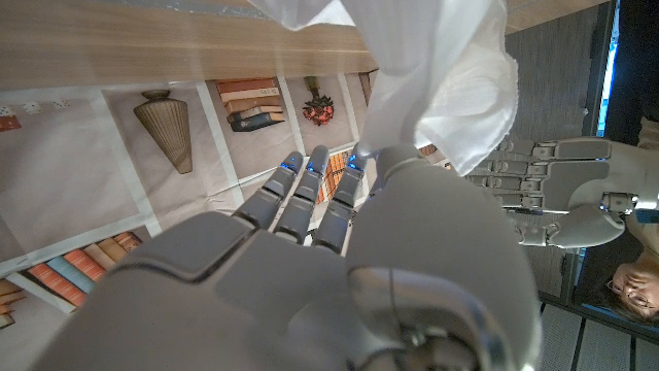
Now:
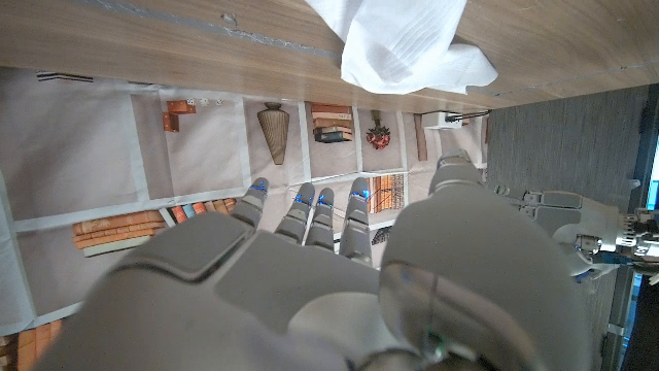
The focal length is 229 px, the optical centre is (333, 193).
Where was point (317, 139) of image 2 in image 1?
[236, 129]
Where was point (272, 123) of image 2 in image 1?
[161, 119]
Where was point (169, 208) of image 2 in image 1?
[23, 271]
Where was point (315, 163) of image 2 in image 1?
[239, 159]
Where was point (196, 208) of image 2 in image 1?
[72, 259]
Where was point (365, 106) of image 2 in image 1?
[294, 74]
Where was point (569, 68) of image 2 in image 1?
out of view
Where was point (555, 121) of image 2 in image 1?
[511, 56]
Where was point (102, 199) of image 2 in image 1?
out of view
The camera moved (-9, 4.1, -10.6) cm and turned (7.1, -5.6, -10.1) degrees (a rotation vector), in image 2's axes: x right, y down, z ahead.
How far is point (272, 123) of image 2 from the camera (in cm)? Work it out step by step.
In image 1: (161, 119)
Lens distortion: small
Without the rotation = (161, 119) rotated by (-7.1, 5.6, 10.1) degrees = (210, 129)
Disparity in x = 210 - 272 = -62 px
Pixels from centre = 210 - 333 = -123 px
Depth = (focal length * move right - pixels from centre * move ahead) / disparity = (229 * (-9) - (-123) * (-10.6)) / (-62) = (-2061 - 1303.8) / (-62) = -3364.8 / (-62) = 54.3 cm
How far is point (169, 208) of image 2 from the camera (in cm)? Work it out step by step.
In image 1: (23, 271)
Lens distortion: small
Without the rotation = (23, 271) rotated by (-7.1, 5.6, 10.1) degrees = (61, 242)
Disparity in x = 61 - 169 = -108 px
Pixels from centre = 61 - 333 = -272 px
Depth = (focal length * move right - pixels from centre * move ahead) / disparity = (229 * (-9) - (-272) * (-10.6)) / (-108) = (-2061 - 2883.2) / (-108) = -4944.2 / (-108) = 45.8 cm
